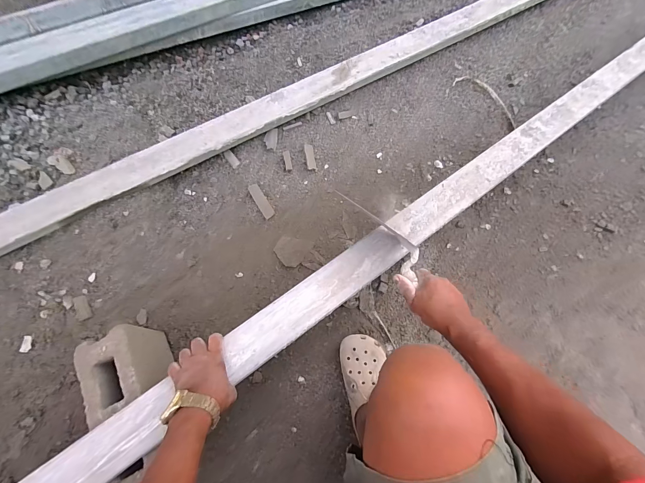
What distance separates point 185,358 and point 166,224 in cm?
44.4

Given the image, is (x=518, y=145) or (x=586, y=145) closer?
(x=518, y=145)

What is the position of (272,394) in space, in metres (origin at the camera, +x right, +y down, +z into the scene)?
(-0.115, 0.353, 0.702)

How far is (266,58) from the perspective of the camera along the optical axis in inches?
37.12

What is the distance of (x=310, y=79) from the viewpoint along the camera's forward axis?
2.963 feet

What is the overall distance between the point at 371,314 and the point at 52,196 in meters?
0.86

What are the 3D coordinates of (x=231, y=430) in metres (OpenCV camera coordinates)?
(-0.201, 0.419, 0.674)

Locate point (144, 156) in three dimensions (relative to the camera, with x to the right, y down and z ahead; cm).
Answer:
(-47.0, -22.4, 79.5)

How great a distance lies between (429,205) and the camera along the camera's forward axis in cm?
65.8

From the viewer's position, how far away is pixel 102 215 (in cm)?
77.7

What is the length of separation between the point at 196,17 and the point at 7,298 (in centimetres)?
90.4

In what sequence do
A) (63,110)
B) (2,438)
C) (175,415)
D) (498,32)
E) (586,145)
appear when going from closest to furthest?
(175,415), (2,438), (63,110), (586,145), (498,32)

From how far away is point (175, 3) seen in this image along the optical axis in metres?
0.86

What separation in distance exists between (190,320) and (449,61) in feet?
3.86

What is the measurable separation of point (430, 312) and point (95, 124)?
0.96 meters

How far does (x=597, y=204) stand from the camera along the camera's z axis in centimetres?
86.2

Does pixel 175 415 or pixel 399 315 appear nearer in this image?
pixel 175 415

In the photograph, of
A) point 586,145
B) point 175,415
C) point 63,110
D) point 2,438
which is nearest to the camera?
point 175,415

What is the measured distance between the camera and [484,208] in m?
0.88

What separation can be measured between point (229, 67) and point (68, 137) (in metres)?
0.49

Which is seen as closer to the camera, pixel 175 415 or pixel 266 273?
pixel 175 415

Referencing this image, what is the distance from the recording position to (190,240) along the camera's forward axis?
82.4cm

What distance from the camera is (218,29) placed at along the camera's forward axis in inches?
36.83
